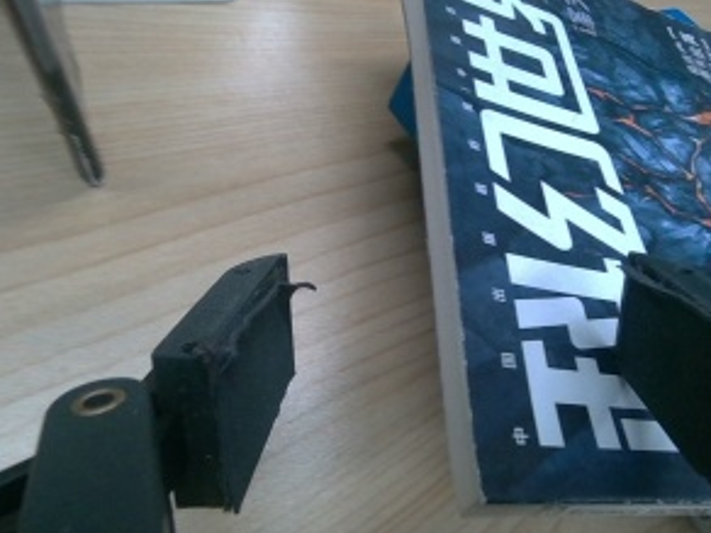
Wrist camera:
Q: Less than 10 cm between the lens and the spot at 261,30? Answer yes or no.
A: No.
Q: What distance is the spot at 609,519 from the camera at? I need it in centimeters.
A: 14.3 cm.
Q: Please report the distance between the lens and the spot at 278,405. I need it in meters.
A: 0.090 m.
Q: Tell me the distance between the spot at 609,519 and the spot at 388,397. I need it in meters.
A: 0.072 m.
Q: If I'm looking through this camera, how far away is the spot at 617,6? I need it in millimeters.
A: 193 mm.
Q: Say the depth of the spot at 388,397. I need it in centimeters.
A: 14.4 cm.
